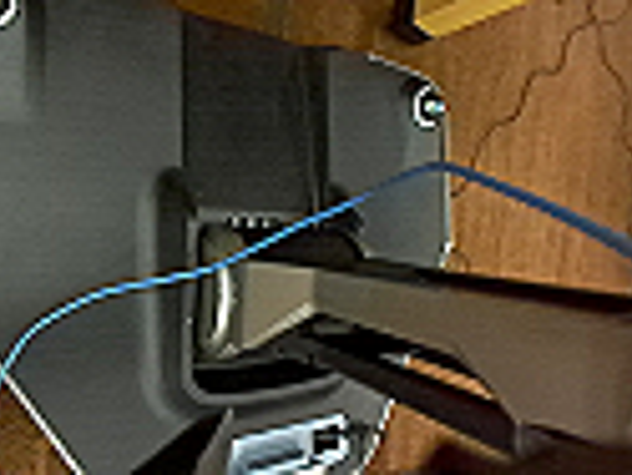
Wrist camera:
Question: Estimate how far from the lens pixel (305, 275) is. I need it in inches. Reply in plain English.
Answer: In camera coordinates, pixel (305, 275) has a depth of 13.2 inches.

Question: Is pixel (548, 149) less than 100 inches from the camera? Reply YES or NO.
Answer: YES

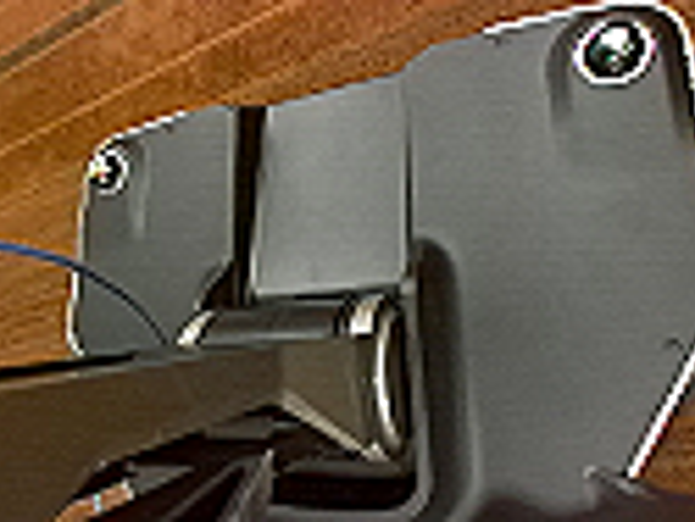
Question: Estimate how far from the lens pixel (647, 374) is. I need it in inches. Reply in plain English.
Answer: In camera coordinates, pixel (647, 374) has a depth of 14.2 inches.

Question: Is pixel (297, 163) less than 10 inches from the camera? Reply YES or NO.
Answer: NO

